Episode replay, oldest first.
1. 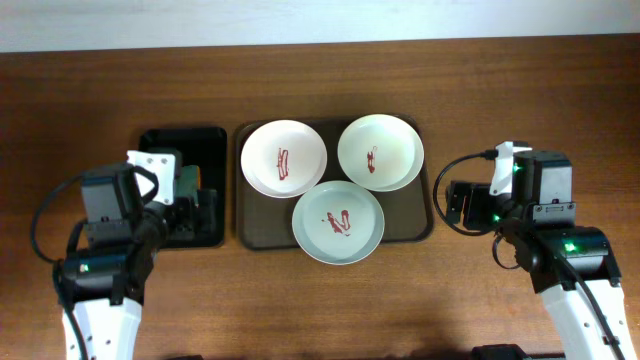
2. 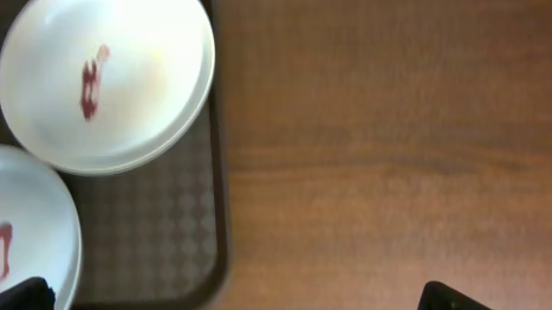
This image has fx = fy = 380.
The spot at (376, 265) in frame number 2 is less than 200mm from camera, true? No
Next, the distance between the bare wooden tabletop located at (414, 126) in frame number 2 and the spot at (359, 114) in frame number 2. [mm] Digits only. 43
